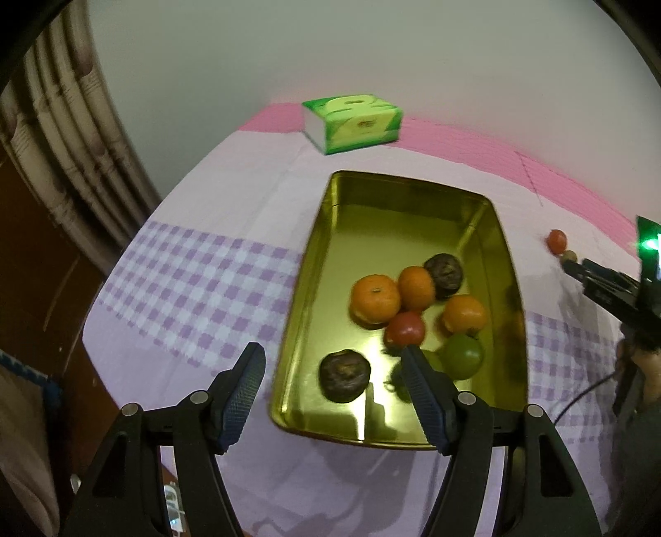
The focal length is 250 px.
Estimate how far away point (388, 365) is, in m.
0.187
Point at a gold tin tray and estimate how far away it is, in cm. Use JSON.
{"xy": [331, 256], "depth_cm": 23.9}
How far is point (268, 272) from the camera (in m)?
0.233
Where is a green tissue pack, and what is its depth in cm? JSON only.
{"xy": [355, 122], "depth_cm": 30.7}
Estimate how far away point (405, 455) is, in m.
0.149
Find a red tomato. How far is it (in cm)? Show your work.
Position in the image: (406, 329)
Edges: (384, 334), (425, 325)
Size in the image = √((425 - 384)² + (334 - 325)²) = 42 px
Actual size ≈ 3.2 cm
Distance from the camera = focal length × actual size / size in the image = 250 × 3.2 / 42 = 19.0 cm
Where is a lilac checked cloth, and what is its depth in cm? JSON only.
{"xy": [198, 281], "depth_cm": 23.0}
